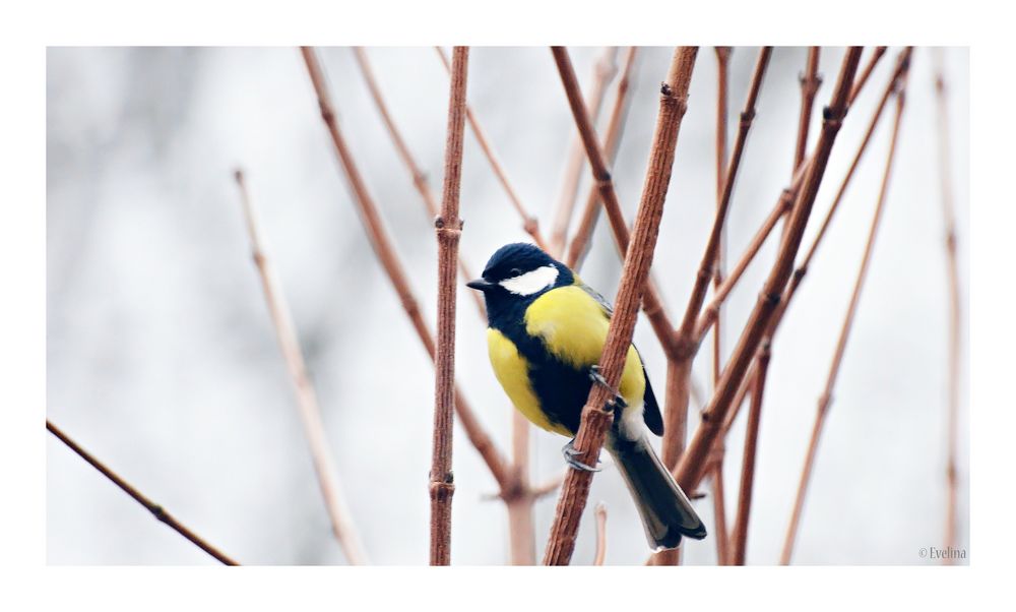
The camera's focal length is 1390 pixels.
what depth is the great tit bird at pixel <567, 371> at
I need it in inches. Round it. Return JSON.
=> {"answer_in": 19}
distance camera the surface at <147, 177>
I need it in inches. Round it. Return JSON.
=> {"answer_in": 22}
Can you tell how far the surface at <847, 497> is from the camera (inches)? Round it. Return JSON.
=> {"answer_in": 21}
